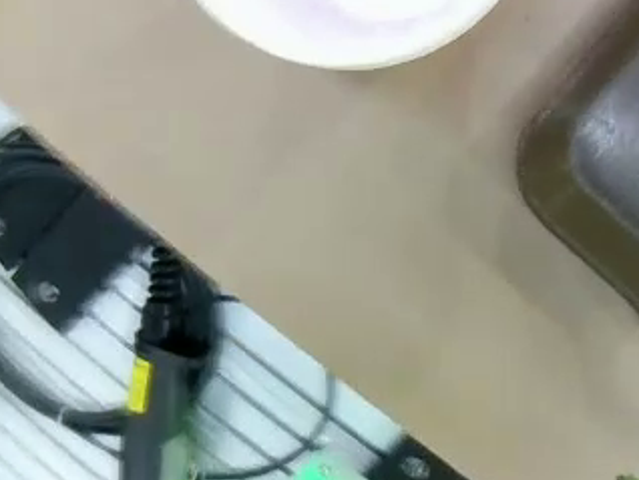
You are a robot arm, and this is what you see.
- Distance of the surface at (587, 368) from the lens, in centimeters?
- 30.1 cm.
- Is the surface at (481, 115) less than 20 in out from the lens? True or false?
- True.
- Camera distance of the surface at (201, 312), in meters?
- Around 0.480 m.
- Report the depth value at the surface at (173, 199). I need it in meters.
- The depth is 0.322 m.
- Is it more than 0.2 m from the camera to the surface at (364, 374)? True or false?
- True.
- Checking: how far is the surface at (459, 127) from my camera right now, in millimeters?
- Its depth is about 290 mm.
